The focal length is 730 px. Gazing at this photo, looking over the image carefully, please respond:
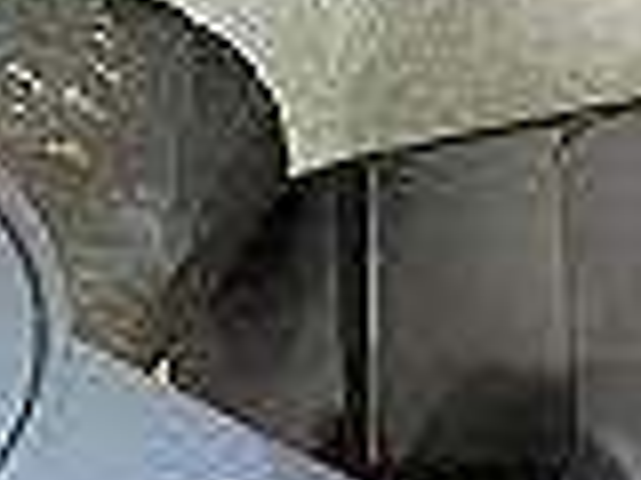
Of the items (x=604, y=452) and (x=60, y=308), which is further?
(x=604, y=452)

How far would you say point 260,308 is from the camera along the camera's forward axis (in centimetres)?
62.0

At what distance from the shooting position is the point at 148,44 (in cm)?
48.3

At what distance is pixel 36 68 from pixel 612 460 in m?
0.42

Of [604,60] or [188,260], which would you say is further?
[604,60]

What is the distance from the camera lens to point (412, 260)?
1.825ft

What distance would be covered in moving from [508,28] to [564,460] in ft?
1.48

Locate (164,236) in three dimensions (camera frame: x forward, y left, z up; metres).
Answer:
(0.487, 0.098, 0.002)

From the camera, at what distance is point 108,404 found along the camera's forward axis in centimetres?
25.1

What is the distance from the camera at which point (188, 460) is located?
269mm

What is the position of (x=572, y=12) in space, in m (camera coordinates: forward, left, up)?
(0.668, -0.241, 0.219)

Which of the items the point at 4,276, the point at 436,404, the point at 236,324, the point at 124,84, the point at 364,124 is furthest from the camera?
the point at 364,124

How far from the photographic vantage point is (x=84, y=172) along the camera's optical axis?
46.8 centimetres

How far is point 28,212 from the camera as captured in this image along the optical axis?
23.7 centimetres

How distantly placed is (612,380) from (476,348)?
12.4 centimetres

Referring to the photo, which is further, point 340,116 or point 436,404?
point 340,116

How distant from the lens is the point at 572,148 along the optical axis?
0.42 metres

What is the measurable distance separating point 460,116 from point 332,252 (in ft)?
0.93

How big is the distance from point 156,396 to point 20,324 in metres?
0.06

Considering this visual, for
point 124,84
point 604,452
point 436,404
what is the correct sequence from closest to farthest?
point 604,452 < point 124,84 < point 436,404

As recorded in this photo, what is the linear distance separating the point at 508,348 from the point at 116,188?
0.902 feet

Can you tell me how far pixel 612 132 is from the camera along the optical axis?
0.40 metres

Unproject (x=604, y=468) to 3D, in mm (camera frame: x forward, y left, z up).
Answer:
(393, -162, -131)
